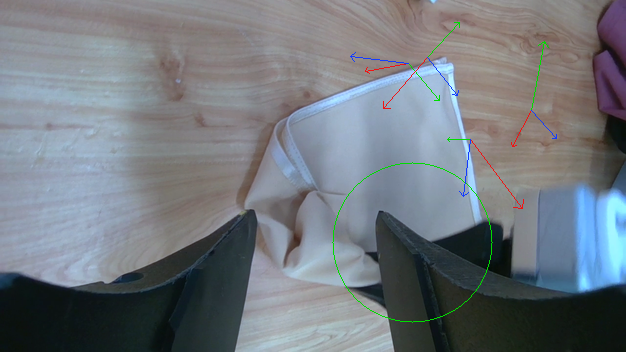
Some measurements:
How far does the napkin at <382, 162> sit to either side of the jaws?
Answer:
Right: 5.6 centimetres
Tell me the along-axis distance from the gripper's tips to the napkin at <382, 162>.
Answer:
10.7 centimetres
